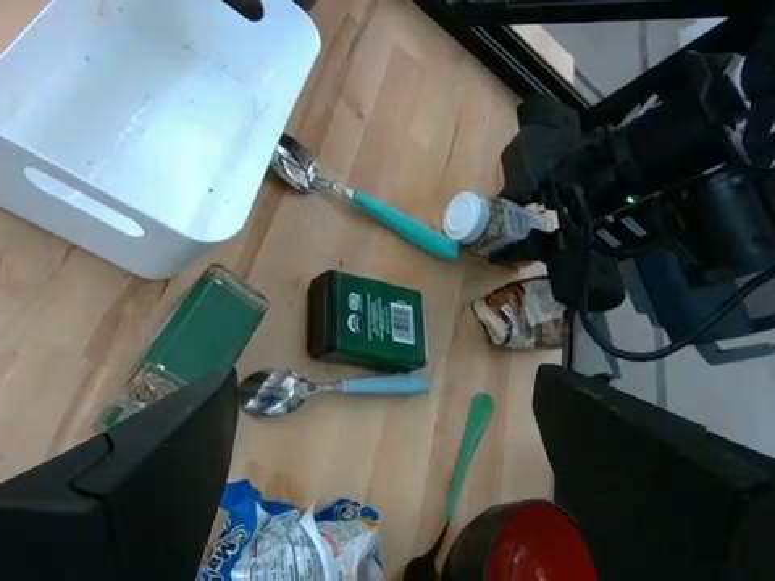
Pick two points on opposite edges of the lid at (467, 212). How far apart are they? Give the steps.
Physical size ≈ 4.1 cm
Opposite edges: (455, 239), (477, 194)
Apparent size = √((477 − 455)² + (239 − 194)²) = 50 px
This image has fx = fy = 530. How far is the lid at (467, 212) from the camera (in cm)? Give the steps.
Distance = focal length × physical size / apparent size = 530 × 4.1 / 50 = 43.5 cm
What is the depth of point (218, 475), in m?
0.094
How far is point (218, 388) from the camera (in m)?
0.093
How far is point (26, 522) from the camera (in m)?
0.046
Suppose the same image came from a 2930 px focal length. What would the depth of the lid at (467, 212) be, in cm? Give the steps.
Distance = focal length × physical size / apparent size = 2930 × 4.1 / 50 = 240.3 cm
